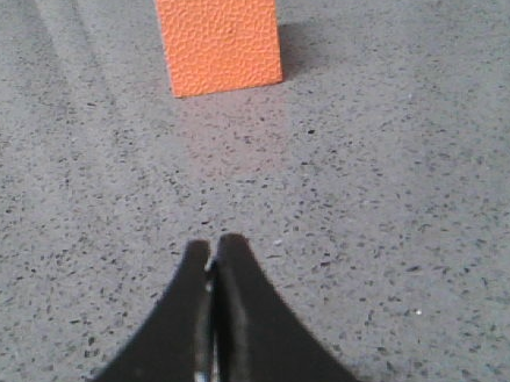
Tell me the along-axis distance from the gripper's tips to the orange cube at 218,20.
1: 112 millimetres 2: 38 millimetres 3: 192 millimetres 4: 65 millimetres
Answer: 3: 192 millimetres
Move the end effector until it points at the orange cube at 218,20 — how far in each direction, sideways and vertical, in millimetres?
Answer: Left 2 millimetres, then up 19 millimetres
